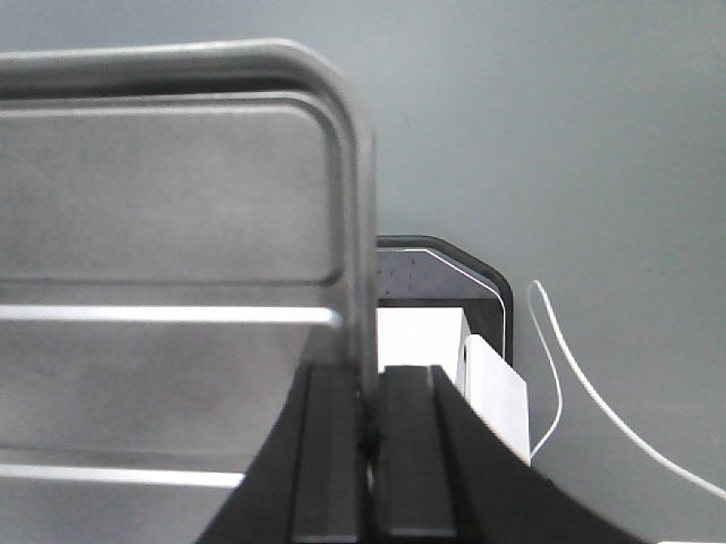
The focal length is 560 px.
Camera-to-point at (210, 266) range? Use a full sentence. From the lens, the point at (210, 266) is about 130 mm away.
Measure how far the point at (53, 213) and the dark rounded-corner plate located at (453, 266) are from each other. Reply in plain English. Straight-line distance, the point at (53, 213) to the dark rounded-corner plate located at (453, 266): 736 mm.
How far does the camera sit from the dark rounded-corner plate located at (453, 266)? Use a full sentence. The distance between the camera and the dark rounded-corner plate located at (453, 266) comes out to 836 mm.
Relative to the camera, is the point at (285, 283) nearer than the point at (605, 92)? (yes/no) yes
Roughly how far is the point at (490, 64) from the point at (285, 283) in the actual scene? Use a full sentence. The Euclidean distance from the point at (490, 64) to the point at (285, 283) measures 841 mm.
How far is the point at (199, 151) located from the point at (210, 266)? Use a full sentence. Measured in 3D, the distance from the point at (199, 151) to the point at (210, 266) is 26 mm.
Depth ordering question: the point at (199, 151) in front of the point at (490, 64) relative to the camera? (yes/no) yes
